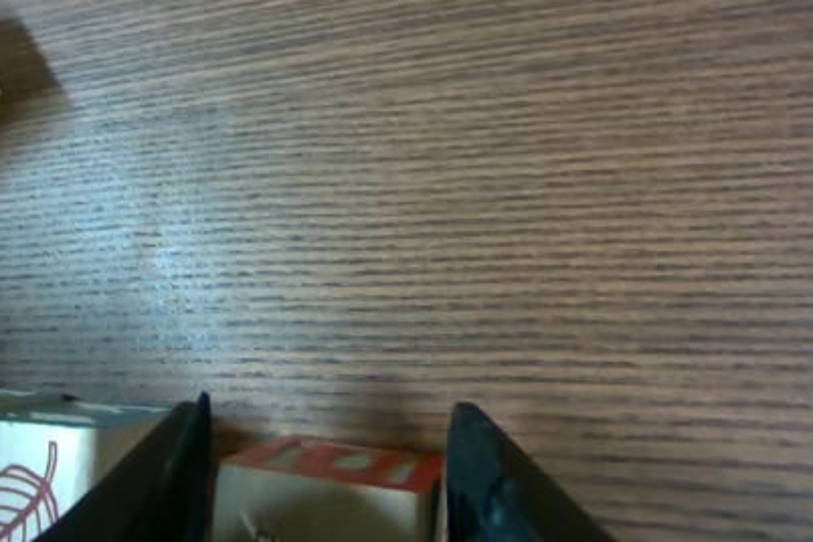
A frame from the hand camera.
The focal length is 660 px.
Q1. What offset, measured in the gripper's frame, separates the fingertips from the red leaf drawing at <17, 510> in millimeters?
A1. 47 mm to the left; 14 mm down; 2 mm back.

